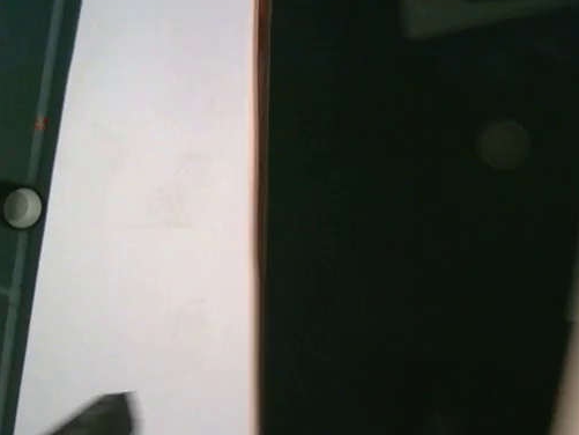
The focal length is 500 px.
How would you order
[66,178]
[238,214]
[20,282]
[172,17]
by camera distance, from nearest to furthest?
[238,214] < [172,17] < [66,178] < [20,282]

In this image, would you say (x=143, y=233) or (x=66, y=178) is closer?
(x=143, y=233)

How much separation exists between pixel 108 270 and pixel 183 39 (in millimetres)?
306

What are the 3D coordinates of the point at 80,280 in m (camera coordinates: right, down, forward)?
(-0.283, 0.085, 0.670)

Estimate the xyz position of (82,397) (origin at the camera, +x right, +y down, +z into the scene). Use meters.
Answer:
(-0.279, 0.242, 0.660)

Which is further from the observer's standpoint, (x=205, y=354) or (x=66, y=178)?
(x=66, y=178)

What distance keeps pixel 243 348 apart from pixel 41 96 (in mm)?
2343

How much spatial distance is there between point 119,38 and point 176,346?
40.2 centimetres

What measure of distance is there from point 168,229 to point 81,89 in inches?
9.58

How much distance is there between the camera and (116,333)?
64.1 cm

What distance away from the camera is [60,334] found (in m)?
0.681

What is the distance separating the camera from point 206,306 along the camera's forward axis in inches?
22.99

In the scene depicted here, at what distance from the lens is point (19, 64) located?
8.178ft

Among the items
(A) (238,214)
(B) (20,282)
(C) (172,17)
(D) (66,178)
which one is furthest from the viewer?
(B) (20,282)

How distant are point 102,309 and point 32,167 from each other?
214.1 centimetres

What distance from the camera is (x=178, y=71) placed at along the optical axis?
0.616 meters

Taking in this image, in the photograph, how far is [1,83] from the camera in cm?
252.0

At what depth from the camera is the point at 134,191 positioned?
25.06 inches

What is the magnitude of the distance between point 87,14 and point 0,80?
2.221 meters

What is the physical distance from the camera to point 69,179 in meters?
0.687

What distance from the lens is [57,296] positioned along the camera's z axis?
27.08 inches

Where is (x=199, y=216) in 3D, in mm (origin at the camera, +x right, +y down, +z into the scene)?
(-107, 0, 592)

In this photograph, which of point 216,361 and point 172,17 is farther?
point 172,17
